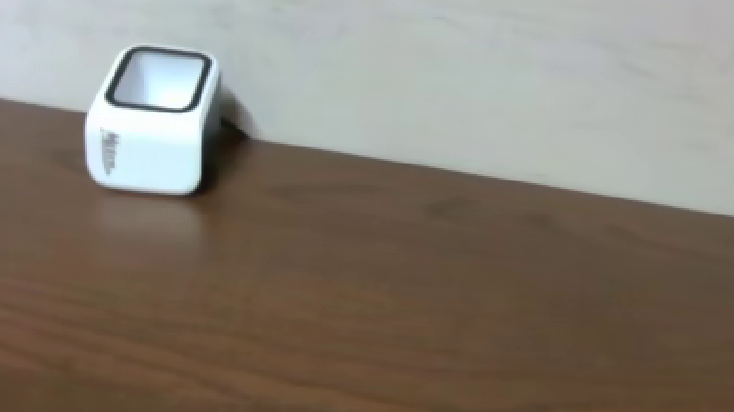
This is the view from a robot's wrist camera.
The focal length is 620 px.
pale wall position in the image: (570, 31)
